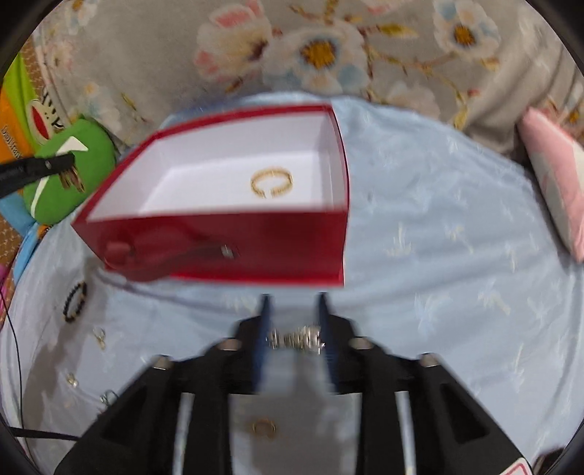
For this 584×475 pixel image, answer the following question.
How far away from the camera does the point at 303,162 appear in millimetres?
342

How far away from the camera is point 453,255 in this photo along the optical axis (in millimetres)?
208

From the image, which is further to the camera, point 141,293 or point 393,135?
point 393,135

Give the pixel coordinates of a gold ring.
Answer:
(264, 426)

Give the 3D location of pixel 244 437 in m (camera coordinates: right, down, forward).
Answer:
(-0.037, 0.144, 0.122)

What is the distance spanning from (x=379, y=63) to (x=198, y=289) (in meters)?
0.494

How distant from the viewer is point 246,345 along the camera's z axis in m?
0.079

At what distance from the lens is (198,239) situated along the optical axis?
173mm

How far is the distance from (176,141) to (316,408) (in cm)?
44.1

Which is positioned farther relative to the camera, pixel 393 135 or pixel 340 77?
pixel 340 77

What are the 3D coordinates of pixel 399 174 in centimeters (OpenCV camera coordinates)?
(15.7, -10.5, 29.9)

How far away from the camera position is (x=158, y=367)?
6.0cm

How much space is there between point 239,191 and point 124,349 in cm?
25.5

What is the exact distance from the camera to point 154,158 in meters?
0.342

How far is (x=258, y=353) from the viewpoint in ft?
0.252

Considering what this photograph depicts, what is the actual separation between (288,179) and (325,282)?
6.72 inches

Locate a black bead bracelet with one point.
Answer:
[76, 301]

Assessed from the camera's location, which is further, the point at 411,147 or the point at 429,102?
the point at 429,102

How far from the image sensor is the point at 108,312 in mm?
197
